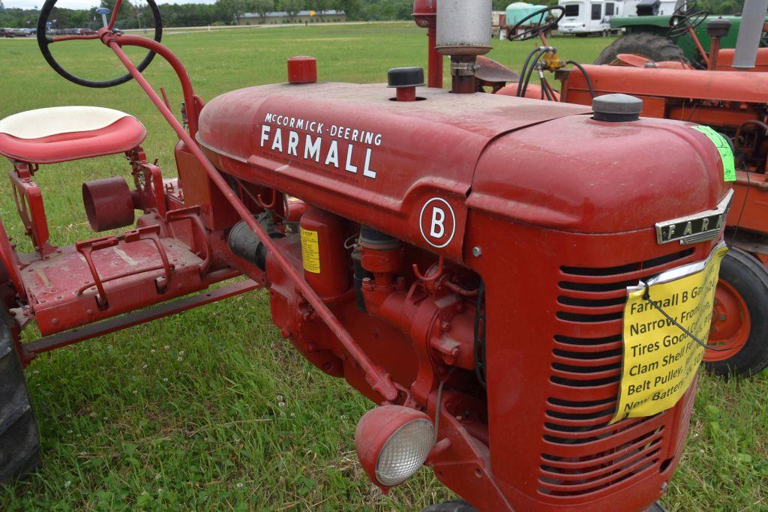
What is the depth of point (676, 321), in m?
1.378
